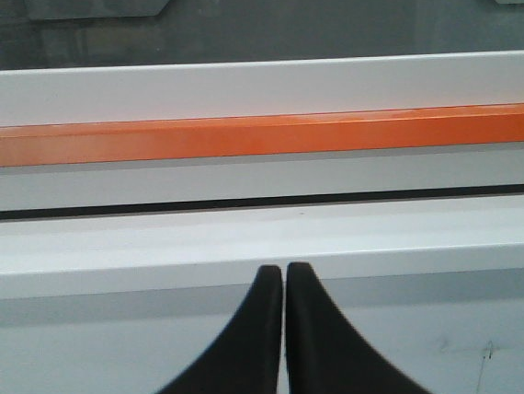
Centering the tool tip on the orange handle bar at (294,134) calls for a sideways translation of 1.1 centimeters right.
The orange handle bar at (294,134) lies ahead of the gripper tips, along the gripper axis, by 19.0 centimeters.
